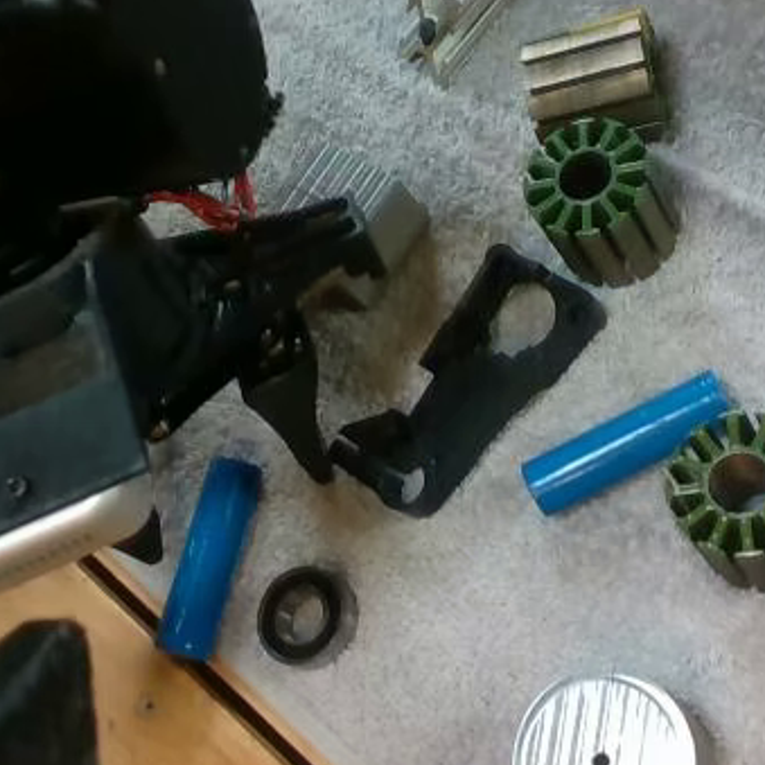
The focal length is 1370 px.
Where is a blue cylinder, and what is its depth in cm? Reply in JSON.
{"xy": [639, 438], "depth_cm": 39.5}
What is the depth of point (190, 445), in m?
0.480
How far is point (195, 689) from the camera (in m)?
0.441
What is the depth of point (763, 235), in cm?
42.4
